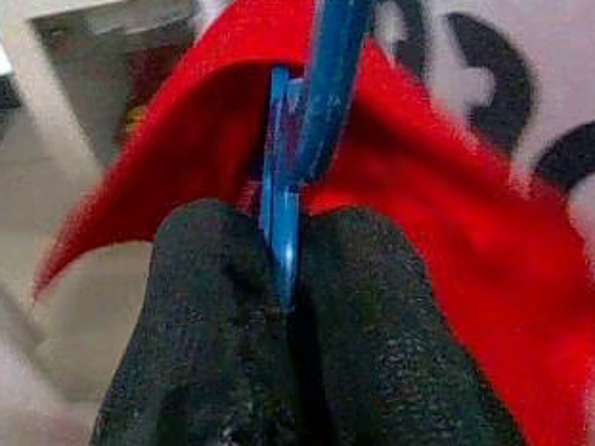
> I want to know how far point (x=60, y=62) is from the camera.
1081 mm.
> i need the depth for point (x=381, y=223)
86 mm.
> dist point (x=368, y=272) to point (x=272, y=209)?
18 mm.
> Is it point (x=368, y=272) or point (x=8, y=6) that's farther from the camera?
Point (x=8, y=6).
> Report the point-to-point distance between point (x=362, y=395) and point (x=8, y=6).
1035 mm.
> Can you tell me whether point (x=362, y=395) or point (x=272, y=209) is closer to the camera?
Point (x=362, y=395).
